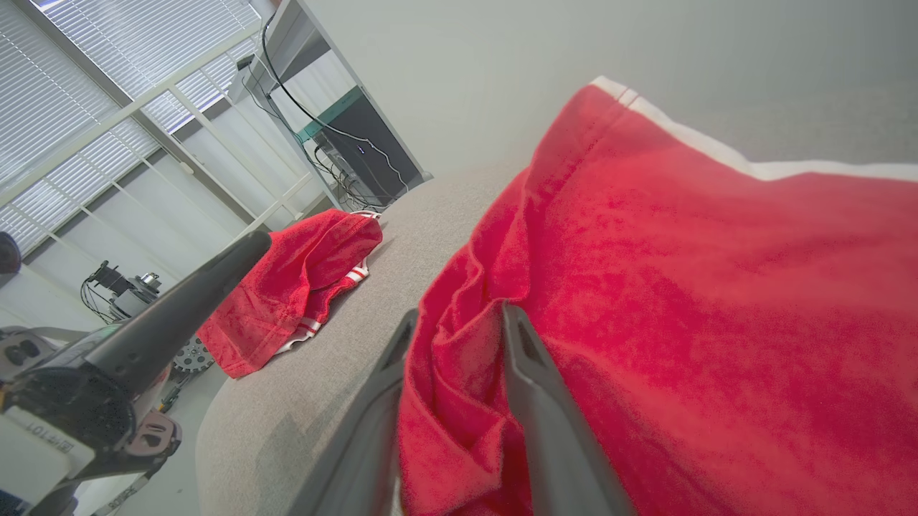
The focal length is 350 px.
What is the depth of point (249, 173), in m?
2.56
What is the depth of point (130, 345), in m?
0.13
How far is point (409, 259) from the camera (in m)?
0.34
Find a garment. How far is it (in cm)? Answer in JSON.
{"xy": [278, 299], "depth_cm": 33.1}
